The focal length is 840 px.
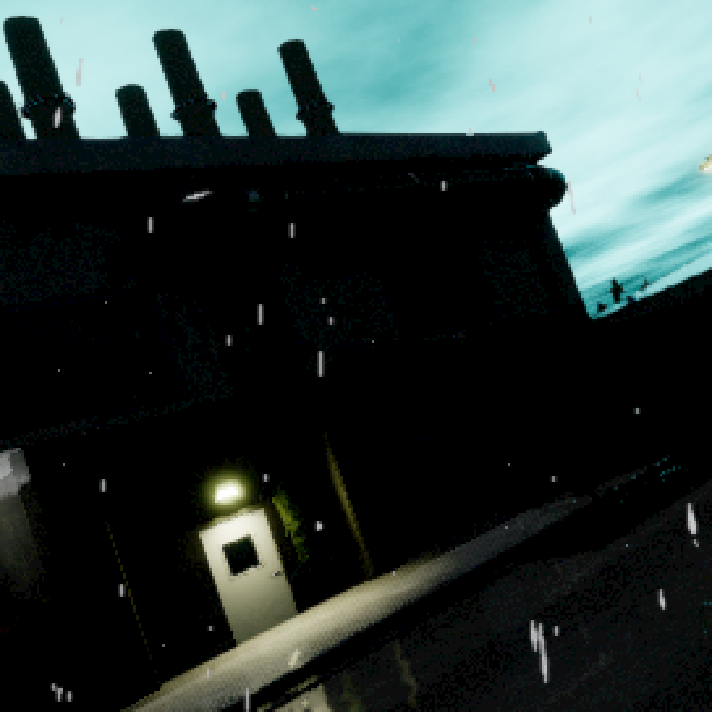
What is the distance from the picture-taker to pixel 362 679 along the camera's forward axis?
39.2ft

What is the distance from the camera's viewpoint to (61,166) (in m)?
17.6

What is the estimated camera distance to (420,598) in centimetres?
1459

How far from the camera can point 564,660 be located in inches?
355

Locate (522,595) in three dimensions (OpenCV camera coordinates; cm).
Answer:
(267, 373, 1293)

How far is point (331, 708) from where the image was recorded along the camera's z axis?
1117cm

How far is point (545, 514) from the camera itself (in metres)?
18.6

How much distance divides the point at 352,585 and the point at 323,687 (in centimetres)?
704

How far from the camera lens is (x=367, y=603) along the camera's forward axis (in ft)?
54.0

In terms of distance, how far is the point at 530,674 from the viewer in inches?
357

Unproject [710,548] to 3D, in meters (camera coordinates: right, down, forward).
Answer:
(4.93, 2.67, 10.98)

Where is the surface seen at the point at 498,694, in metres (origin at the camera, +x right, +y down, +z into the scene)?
(1.57, 3.58, 8.84)

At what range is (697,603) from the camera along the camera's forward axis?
8.95m
